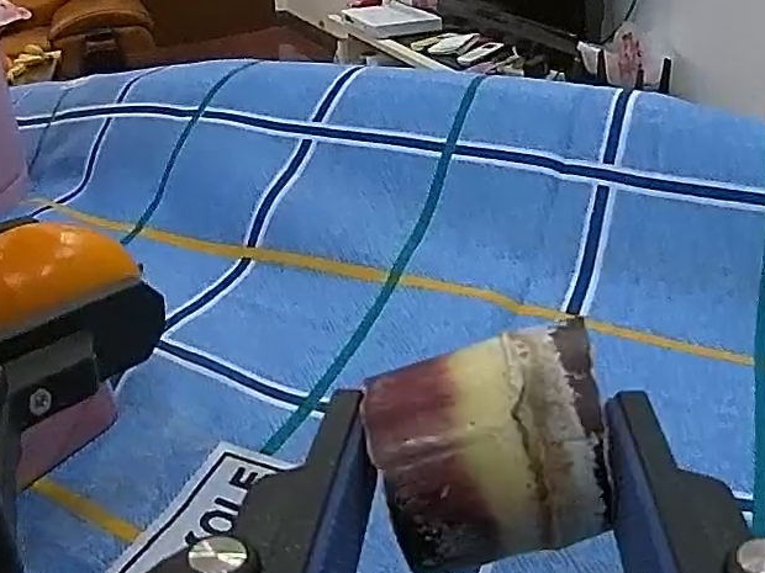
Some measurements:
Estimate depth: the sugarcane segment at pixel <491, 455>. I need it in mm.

Approx. 103 mm.

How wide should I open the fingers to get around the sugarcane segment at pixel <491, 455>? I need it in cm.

Approx. 3.3 cm.

